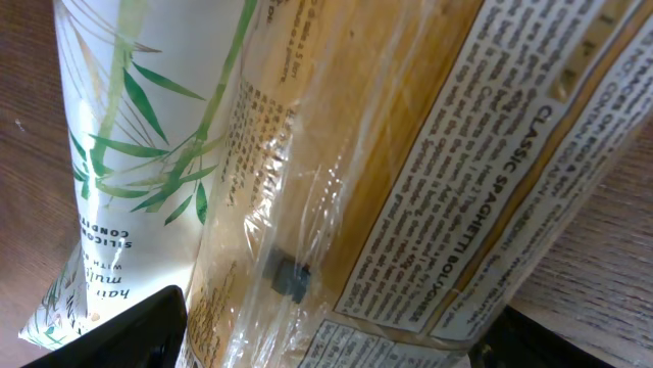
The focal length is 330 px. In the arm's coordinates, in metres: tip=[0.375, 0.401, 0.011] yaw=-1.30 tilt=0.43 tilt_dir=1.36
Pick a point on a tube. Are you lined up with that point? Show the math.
Tube: pixel (134, 133)
Going straight down, the gripper lands at: (322, 304)
Error right in the picture ~ -0.040 m
Error up in the picture ~ 0.048 m
Picture right, in the arm's axes = (cos(yaw), sin(yaw)) = (cos(-1.30), sin(-1.30)) = (0.267, -0.964)
Picture up, in the arm's axes = (-sin(yaw), cos(yaw)) = (0.964, 0.267)
Move = error right * picture right + error up * picture up = -0.040 * (0.267, -0.964) + 0.048 * (0.964, 0.267) = (0.036, 0.051) m
New position = tip + move = (0.375, 0.401) + (0.036, 0.051) = (0.411, 0.452) m
Distance to move = sqrt(0.036**2 + 0.051**2) = 0.062 m
Lined up (within 0.02 m)? 0.062 >= 0.02, so no
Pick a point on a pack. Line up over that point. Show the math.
Pack: pixel (409, 153)
Going straight down, the gripper lands at: (322, 304)
Error right in the picture ~ 0.025 m
Error up in the picture ~ 0.047 m
Picture right, in the arm's axes = (cos(yaw), sin(yaw)) = (cos(-1.30), sin(-1.30)) = (0.267, -0.964)
Picture up, in the arm's axes = (-sin(yaw), cos(yaw)) = (0.964, 0.267)
Move = error right * picture right + error up * picture up = 0.025 * (0.267, -0.964) + 0.047 * (0.964, 0.267) = (0.052, -0.012) m
New position = tip + move = (0.375, 0.401) + (0.052, -0.012) = (0.427, 0.389) m
Distance to move = sqrt(0.052**2 + (-0.012)**2) = 0.053 m
Lined up before moving (within 0.02 m)? 0.053 >= 0.02, so no
